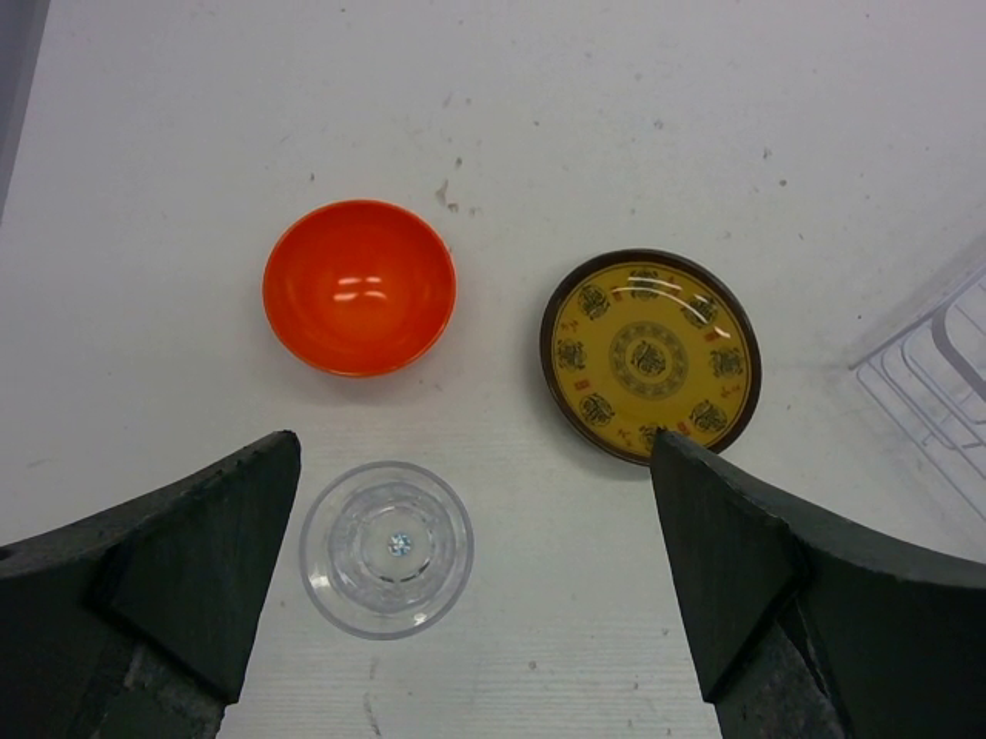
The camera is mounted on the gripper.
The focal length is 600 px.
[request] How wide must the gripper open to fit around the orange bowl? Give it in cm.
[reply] The orange bowl: about 11.2 cm.
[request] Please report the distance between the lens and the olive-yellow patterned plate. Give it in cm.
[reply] 40.8 cm from the camera.
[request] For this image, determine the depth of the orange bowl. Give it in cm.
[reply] I'd say 38.4 cm.
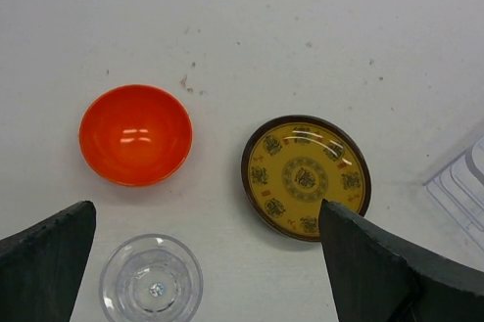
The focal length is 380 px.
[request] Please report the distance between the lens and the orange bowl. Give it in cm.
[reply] 41.6 cm from the camera.
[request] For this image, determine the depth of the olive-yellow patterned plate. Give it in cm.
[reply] I'd say 44.4 cm.
